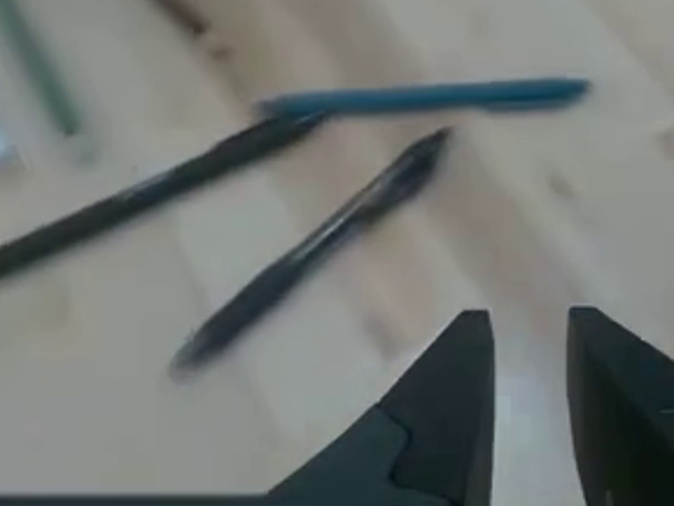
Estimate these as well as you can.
Operator: What depth does the camera see the spot at pixel (150, 479) at? No need to be exact. Write numbers in words.
Robot: twenty-seven centimetres
Operator: How far into the scene is the spot at pixel (579, 36), counting from the camera? No need to be exact. Write numbers in words.
Robot: thirty-four centimetres
Operator: Judging from the image, how far is the spot at pixel (89, 152) from the spot at pixel (260, 299)? No need to be exact. Write numbers in words.
Robot: ten centimetres
Operator: Find the distance between the spot at pixel (206, 269) and the camera. No need to be exact. Write numbers in words.
Robot: thirty centimetres
Operator: Determine the distance from the spot at pixel (579, 36) to the spot at pixel (150, 479). No need to be exact. Write numbers in words.
Robot: twenty-six centimetres
